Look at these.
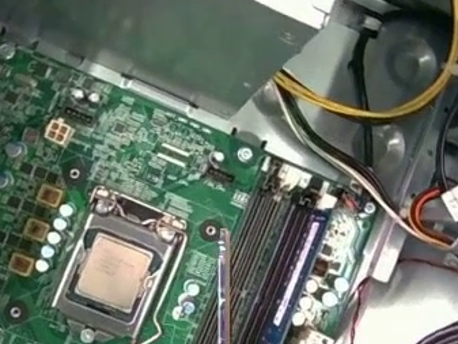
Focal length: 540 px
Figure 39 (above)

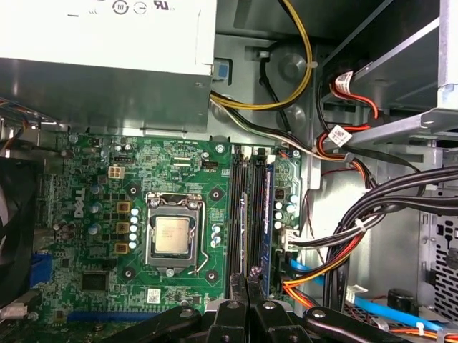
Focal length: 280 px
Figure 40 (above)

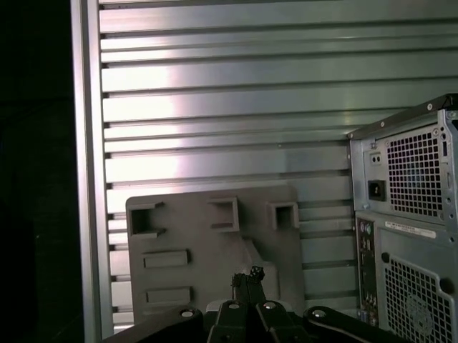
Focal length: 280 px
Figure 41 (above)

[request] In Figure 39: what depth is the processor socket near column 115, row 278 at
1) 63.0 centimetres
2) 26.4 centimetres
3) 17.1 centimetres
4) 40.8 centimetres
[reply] 2
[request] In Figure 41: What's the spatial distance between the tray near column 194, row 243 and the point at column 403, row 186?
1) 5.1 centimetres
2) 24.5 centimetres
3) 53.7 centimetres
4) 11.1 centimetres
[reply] 2
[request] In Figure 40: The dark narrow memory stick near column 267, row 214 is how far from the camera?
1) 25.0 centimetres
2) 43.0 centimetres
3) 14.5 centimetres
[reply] 1
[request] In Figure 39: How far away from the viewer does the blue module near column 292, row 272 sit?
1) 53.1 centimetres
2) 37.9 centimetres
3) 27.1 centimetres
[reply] 3
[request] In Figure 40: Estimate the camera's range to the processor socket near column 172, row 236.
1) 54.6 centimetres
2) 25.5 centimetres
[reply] 2
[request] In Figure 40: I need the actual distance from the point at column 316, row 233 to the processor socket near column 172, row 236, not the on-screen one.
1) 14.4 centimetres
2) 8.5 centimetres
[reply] 1
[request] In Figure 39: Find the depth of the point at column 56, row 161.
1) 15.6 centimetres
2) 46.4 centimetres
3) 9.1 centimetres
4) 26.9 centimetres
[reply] 4
